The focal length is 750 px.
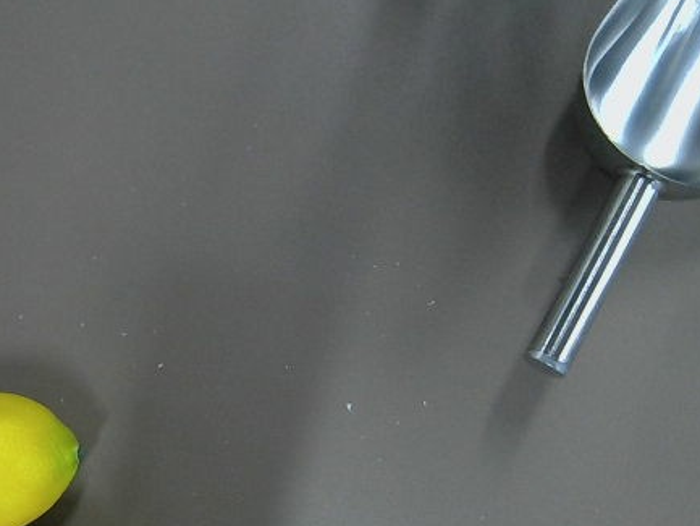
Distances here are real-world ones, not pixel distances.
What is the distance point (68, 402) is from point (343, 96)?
0.21 m

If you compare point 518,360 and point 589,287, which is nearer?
point 589,287

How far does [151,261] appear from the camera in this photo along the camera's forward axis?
379 mm

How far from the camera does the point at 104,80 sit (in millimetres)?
389

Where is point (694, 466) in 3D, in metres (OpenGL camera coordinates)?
(0.165, -0.098, -0.366)

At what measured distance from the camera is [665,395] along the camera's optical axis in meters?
0.37

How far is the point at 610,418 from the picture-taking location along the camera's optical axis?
369mm

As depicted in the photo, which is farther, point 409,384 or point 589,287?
point 409,384

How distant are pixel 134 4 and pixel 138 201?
0.10 m

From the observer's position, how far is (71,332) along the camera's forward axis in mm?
375

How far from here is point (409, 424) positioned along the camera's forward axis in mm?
369

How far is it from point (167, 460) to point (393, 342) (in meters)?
0.13

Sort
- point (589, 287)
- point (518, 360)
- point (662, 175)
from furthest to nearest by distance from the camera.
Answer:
1. point (518, 360)
2. point (662, 175)
3. point (589, 287)

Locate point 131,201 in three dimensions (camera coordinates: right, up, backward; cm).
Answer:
(-11.3, 3.2, -38.2)

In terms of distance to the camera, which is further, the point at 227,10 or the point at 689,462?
the point at 227,10

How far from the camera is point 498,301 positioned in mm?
375

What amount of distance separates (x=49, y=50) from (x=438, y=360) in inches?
10.18

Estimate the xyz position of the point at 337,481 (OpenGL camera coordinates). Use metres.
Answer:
(-0.006, -0.109, -0.367)

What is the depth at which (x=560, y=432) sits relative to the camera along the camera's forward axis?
369 millimetres

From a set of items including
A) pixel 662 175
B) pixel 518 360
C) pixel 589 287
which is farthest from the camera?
pixel 518 360

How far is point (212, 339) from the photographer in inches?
14.75

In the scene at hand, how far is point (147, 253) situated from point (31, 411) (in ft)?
0.32

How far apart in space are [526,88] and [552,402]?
0.16 meters
